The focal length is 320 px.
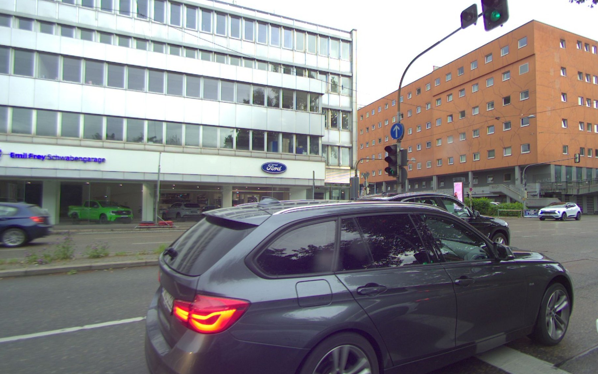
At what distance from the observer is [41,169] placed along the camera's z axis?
20.1m

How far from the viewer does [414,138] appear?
7099cm

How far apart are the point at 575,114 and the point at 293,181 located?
52808 mm

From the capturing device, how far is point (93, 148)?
2112cm

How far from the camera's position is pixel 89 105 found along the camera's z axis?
21.2m

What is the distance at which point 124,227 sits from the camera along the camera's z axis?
60.6 feet

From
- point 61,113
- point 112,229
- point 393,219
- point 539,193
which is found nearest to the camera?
point 393,219

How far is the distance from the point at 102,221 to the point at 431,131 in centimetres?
6199

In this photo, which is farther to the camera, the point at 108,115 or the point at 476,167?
the point at 476,167

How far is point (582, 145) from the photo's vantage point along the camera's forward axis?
172 feet

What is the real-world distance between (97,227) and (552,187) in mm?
54818

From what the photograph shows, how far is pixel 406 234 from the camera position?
11.4 ft

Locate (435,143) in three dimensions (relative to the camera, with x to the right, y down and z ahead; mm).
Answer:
(27609, -8368, 65394)

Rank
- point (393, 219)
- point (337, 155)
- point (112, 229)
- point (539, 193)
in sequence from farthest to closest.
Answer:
1. point (539, 193)
2. point (337, 155)
3. point (112, 229)
4. point (393, 219)

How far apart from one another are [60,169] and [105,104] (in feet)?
16.1

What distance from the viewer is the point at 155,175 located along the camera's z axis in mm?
22507

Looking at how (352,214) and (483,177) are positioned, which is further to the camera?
(483,177)

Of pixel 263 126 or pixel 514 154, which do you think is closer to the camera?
pixel 263 126

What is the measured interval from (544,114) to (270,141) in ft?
150

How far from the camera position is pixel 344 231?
11.2 feet

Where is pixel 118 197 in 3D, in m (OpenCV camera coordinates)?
(-20.78, 1.16, 37.22)

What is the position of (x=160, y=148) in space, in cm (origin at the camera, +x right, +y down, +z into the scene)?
(-968, -258, 2265)

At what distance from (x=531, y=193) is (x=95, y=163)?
5479 centimetres
